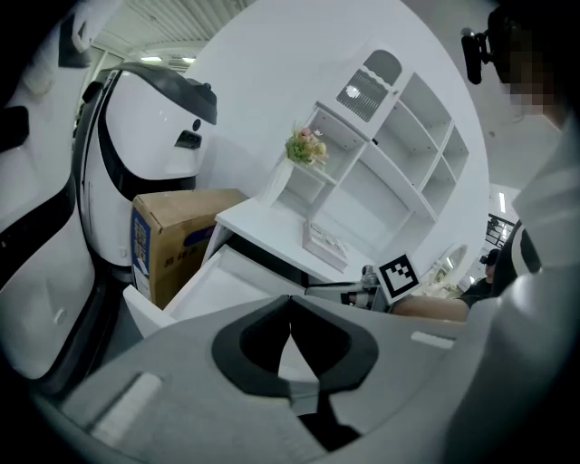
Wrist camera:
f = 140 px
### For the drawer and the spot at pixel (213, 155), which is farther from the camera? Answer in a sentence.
The more distant is the spot at pixel (213, 155).

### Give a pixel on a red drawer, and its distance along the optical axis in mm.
I can't find the red drawer in this picture.

